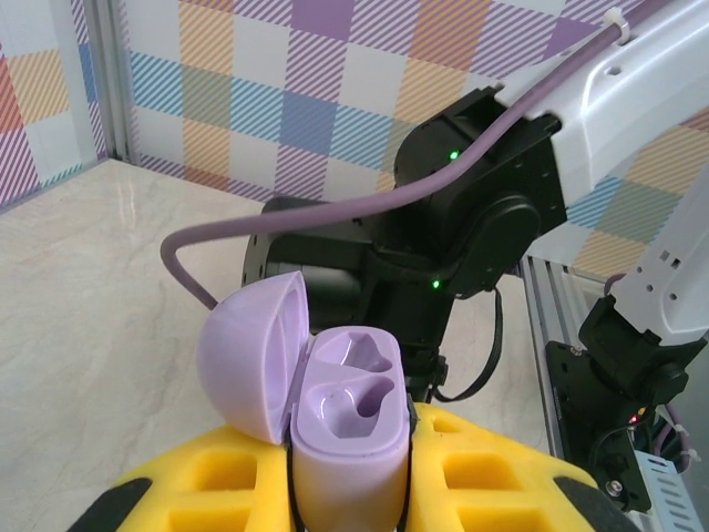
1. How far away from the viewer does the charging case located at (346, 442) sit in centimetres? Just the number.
6.7
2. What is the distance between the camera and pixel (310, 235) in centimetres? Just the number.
20.4
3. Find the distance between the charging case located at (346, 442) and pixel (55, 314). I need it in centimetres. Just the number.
48.8
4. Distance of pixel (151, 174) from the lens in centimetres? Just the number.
71.6
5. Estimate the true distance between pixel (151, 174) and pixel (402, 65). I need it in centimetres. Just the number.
43.6
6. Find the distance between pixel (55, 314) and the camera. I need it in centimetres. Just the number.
44.9
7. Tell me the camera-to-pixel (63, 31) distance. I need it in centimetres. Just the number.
62.5
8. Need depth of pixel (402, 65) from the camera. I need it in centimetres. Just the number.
62.2
